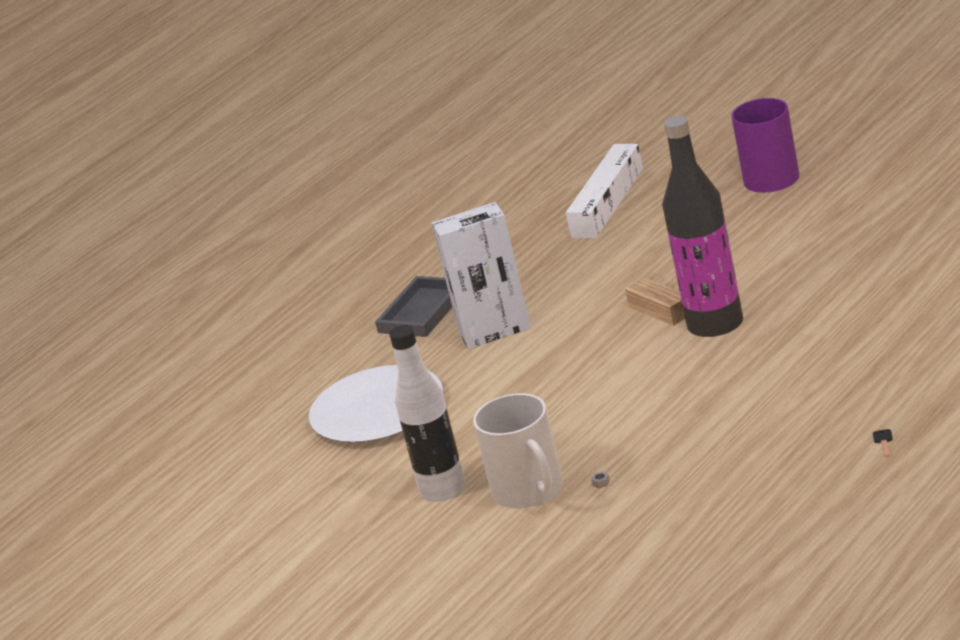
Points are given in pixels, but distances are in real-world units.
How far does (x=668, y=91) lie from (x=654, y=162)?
235 millimetres

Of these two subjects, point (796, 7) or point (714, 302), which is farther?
point (796, 7)

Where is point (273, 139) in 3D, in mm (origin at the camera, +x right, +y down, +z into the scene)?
(-335, -292, 4332)

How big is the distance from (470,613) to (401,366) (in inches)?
12.86

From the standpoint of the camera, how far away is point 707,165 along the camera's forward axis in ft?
12.90

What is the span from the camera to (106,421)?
3660mm

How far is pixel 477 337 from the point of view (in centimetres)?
361.4

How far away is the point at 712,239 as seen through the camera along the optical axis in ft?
11.30

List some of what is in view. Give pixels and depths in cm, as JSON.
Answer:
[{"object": "nut", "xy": [600, 479], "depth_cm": 326.1}, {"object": "mug", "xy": [765, 145], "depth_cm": 378.3}]

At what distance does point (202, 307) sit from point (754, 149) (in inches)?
32.64

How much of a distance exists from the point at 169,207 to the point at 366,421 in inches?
32.61

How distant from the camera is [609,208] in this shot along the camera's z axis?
151.69 inches

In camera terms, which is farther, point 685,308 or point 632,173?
point 632,173

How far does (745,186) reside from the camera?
3847mm

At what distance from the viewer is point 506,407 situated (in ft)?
10.79

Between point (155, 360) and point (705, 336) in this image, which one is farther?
point (155, 360)

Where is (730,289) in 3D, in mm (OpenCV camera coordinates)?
(327, -40, 3491)

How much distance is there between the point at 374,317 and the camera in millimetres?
3751
